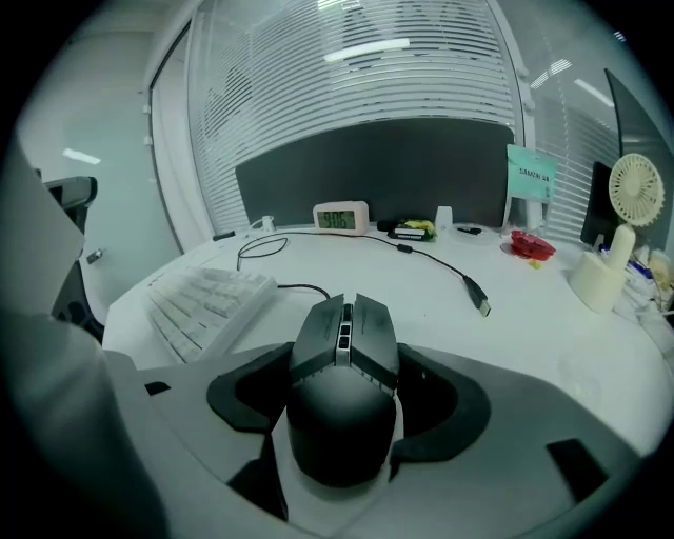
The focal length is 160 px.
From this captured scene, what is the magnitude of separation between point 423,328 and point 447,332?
0.072 ft

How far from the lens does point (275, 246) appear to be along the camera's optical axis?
0.379m

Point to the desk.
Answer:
[547,322]

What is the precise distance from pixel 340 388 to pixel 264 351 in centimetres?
5.1

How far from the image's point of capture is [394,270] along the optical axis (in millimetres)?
222

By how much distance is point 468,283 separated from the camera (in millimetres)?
158

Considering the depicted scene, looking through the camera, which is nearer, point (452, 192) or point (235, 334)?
point (235, 334)

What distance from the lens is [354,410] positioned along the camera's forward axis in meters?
0.069

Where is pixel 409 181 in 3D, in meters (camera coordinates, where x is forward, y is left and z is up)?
(0.313, -0.150, 0.194)

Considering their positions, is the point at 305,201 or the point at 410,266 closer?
the point at 410,266

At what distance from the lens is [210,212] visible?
2.248 feet

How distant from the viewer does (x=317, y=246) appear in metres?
0.338

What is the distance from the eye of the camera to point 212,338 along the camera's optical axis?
11.1cm

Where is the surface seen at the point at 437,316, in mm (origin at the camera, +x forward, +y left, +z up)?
(141, -95, -48)

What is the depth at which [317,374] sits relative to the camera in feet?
0.281

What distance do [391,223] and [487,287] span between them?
24.9cm

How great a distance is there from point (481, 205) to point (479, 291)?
268 millimetres

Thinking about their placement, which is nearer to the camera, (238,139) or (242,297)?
(242,297)
